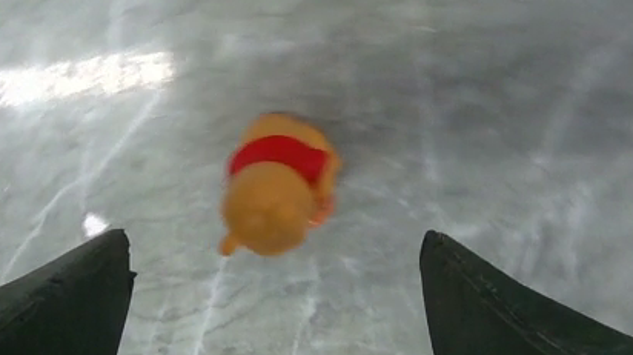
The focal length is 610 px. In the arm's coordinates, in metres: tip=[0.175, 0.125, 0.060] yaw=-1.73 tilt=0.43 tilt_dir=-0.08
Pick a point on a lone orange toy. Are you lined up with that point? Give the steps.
Lone orange toy: pixel (277, 183)
Where the gripper would land: (277, 224)
Offset right in the picture: about -0.001 m
Offset up in the picture: about 0.010 m
Picture right, in the arm's axes = (cos(yaw), sin(yaw)) = (cos(-1.73), sin(-1.73)) = (-0.159, -0.987)
Picture up, in the arm's axes = (-sin(yaw), cos(yaw)) = (0.987, -0.159)
Move = offset right * picture right + offset up * picture up = -0.001 * (-0.159, -0.987) + 0.010 * (0.987, -0.159) = (0.010, -0.001) m
Goal = tip + move = (0.175, 0.125) + (0.010, -0.001) = (0.185, 0.124) m
Distance to move = sqrt(0.010^2 + (-0.001)^2) = 0.010 m
Lined up (within 0.02 m)? 0.010 < 0.02, so yes
